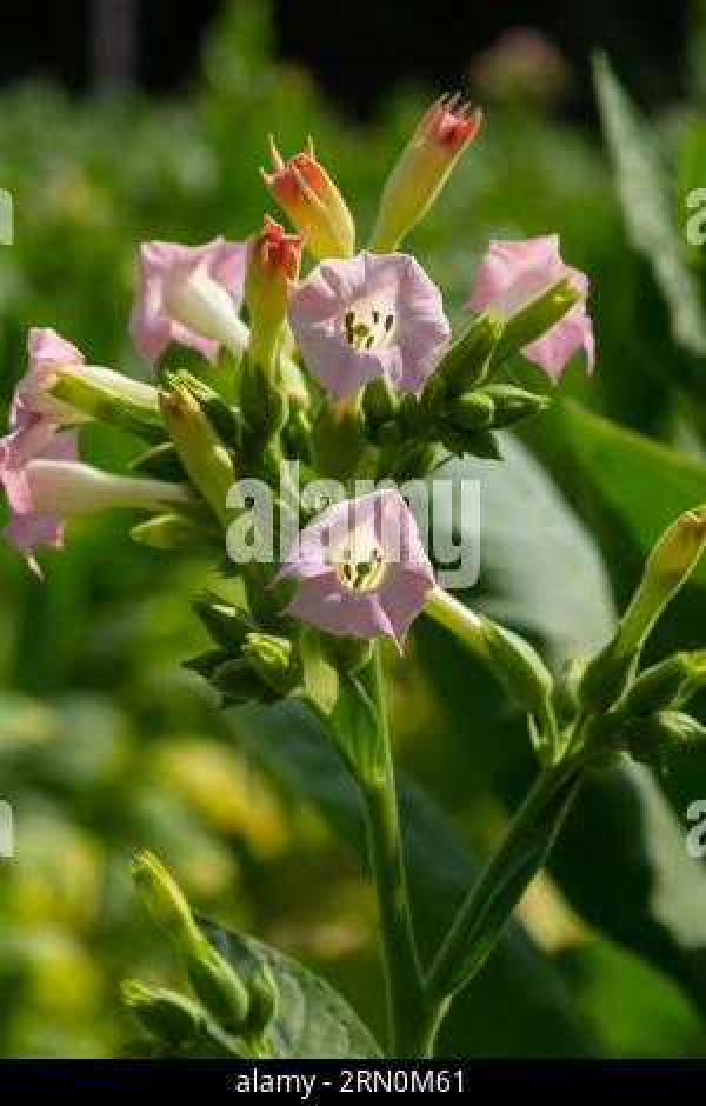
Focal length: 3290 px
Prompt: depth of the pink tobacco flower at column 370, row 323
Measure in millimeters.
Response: 601 millimetres

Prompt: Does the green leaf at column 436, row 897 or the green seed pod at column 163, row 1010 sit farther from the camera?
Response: The green leaf

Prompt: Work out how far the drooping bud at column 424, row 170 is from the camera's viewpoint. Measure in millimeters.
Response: 681 millimetres

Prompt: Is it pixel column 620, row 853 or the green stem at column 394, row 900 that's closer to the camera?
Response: The green stem at column 394, row 900

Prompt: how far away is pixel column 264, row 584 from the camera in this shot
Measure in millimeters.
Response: 624 millimetres

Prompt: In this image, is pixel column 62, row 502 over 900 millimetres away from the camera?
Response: No

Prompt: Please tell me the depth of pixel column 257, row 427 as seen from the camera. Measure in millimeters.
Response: 642 millimetres

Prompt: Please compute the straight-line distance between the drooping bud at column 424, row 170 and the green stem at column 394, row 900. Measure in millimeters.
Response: 155 millimetres

